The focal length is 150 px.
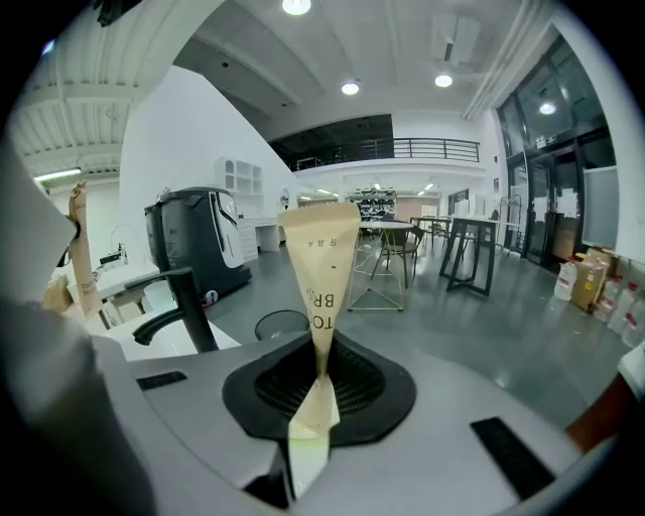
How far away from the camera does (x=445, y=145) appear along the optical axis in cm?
385.4

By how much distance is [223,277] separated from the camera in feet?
4.29

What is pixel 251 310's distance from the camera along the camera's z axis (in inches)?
44.81

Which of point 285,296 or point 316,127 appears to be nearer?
point 285,296

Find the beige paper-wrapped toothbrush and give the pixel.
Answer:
(321,262)

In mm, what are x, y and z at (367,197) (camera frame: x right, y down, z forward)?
(1538, -2264, 5463)

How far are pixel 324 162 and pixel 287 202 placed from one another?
11.753 feet

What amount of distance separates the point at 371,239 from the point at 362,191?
7.390ft

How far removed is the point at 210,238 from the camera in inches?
46.08

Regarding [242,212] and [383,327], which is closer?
[383,327]

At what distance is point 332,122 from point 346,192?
10.243 feet

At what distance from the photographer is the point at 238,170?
7.957 ft

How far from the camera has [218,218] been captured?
123.3 centimetres

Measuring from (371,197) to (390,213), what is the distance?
940 millimetres

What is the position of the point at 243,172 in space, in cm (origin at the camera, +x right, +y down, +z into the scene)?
(-164.2, -164.4, 254.3)

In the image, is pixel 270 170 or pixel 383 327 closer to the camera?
pixel 383 327

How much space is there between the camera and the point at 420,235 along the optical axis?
141.4cm

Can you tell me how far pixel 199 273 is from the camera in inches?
42.81
